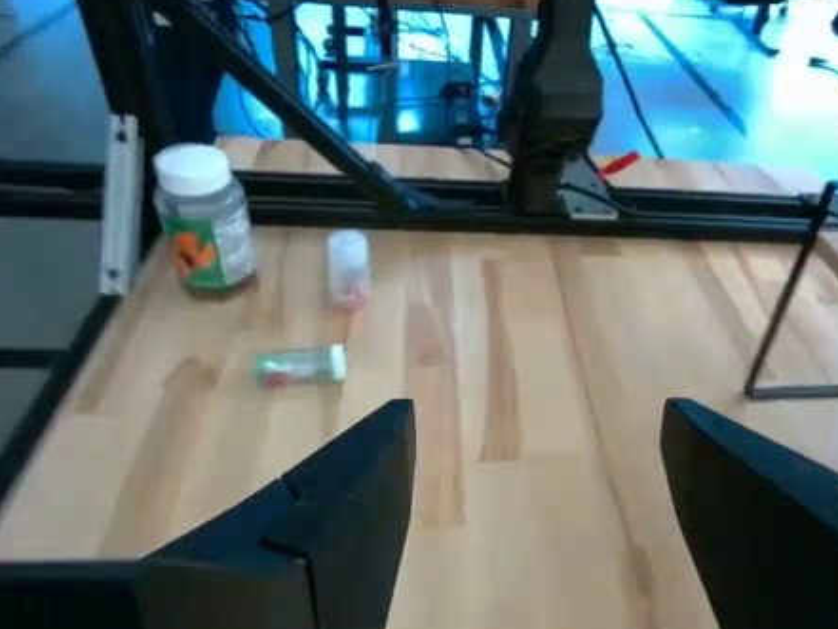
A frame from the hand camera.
When the gripper slides sideways to push the white cap at (189, 166), which side of the gripper leads, left or right, from the camera's view? left
Swiping the white cap at (189, 166) away from the gripper: right or left, from the camera's view? left
